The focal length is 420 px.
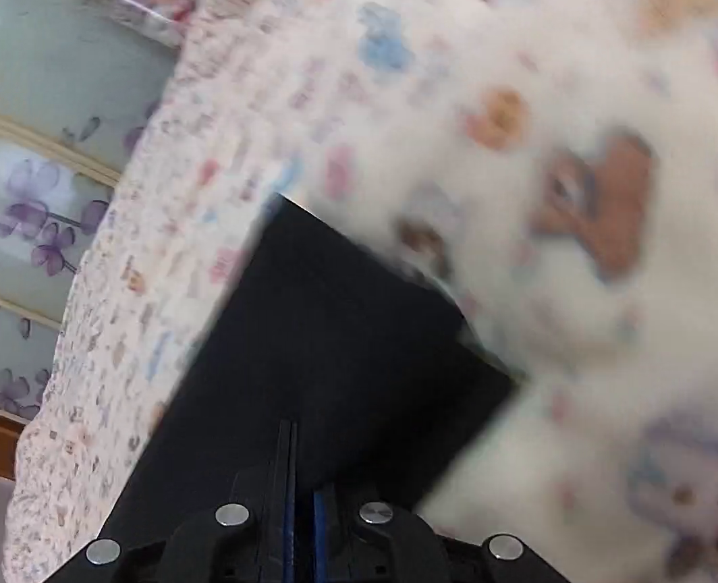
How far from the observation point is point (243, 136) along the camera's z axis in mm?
331

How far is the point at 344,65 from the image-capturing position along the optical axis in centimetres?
22.9

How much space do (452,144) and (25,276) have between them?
7.587 ft

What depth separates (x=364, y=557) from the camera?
0.067 metres

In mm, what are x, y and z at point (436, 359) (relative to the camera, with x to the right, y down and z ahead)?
(22, 19, 114)

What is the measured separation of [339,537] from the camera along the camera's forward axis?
0.072 meters

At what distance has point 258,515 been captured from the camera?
75mm

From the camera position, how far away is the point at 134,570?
0.057 meters

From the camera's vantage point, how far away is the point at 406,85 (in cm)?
17.6

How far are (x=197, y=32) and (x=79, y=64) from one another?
4.162ft

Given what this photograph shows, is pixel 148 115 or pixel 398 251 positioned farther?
pixel 148 115

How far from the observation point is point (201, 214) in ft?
1.142

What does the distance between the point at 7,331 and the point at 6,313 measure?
0.108m

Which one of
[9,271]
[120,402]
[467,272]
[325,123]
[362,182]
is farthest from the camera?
[9,271]

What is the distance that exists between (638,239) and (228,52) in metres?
0.736

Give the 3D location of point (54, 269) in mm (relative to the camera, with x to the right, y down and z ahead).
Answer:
(-1561, -150, 1748)

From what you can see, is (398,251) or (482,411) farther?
(398,251)

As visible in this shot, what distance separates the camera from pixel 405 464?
112mm

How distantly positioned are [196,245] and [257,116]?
0.119 metres

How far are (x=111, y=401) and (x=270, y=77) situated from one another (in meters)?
0.348

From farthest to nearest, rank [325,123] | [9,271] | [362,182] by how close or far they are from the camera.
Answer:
[9,271]
[325,123]
[362,182]

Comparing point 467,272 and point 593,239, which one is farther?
point 467,272

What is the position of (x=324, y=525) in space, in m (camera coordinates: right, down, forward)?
(-0.006, 0.047, 0.075)
